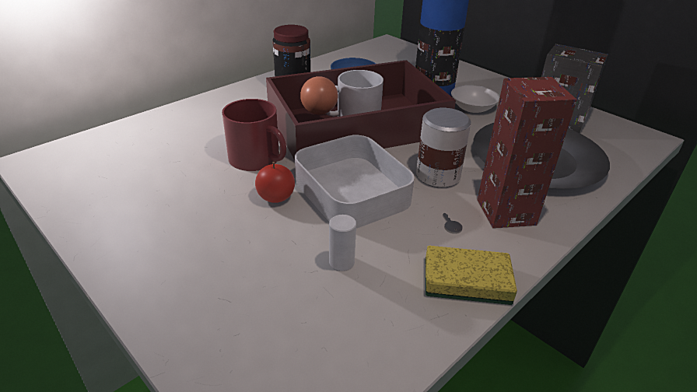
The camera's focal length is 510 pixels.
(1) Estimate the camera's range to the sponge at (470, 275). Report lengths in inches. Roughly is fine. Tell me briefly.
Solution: Its depth is about 25 in.
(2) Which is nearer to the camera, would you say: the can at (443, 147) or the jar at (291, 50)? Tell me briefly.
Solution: The can is nearer.
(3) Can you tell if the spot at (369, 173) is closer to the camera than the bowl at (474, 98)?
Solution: Yes.
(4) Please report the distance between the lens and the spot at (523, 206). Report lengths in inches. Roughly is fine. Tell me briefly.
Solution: Roughly 29 in.
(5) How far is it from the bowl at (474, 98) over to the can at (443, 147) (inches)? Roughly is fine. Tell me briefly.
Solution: Looks like 14 in.
